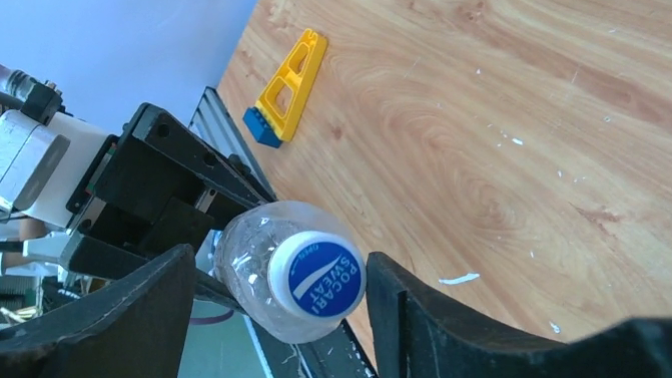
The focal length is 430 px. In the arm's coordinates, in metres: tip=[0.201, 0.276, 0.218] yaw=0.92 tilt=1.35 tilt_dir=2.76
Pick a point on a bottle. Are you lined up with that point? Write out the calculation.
Bottle: pixel (289, 265)
Spot straight below the gripper: (543, 298)
Error right in the picture ≈ 0.013 m (as if seen from straight overhead; perspective puts the point's pixel left of the landing spot)
Error up in the picture ≈ -0.006 m (as if seen from straight overhead; perspective puts the point's pixel above the landing spot)
Picture right, in the arm's axes = (cos(yaw), sin(yaw)) = (cos(0.92), sin(0.92)) = (0.606, 0.796)
Picture up, in the arm's axes = (-sin(yaw), cos(yaw)) = (-0.796, 0.606)
Move = error right * picture right + error up * picture up = 0.013 * (0.606, 0.796) + (-0.006) * (-0.796, 0.606) = (0.013, 0.007) m
Target = tip + move = (0.201, 0.276) + (0.013, 0.007) = (0.214, 0.283) m
Distance to move = sqrt(0.013^2 + 0.007^2) = 0.015 m
Lined up (within 0.02 m)? 0.015 < 0.02, so yes
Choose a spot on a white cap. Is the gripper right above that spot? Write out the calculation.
White cap: pixel (316, 266)
Spot straight below the gripper: (543, 298)
Error right in the picture ≈ 0.018 m (as if seen from straight overhead; perspective puts the point's pixel left of the landing spot)
Error up in the picture ≈ -0.007 m (as if seen from straight overhead; perspective puts the point's pixel above the landing spot)
Picture right, in the arm's axes = (cos(yaw), sin(yaw)) = (cos(0.92), sin(0.92)) = (0.606, 0.796)
Picture up, in the arm's axes = (-sin(yaw), cos(yaw)) = (-0.796, 0.606)
Move = error right * picture right + error up * picture up = 0.018 * (0.606, 0.796) + (-0.007) * (-0.796, 0.606) = (0.016, 0.010) m
Target = tip + move = (0.201, 0.276) + (0.016, 0.010) = (0.217, 0.286) m
Distance to move = sqrt(0.016^2 + 0.010^2) = 0.019 m
Lined up (within 0.02 m)? 0.019 < 0.02, so yes
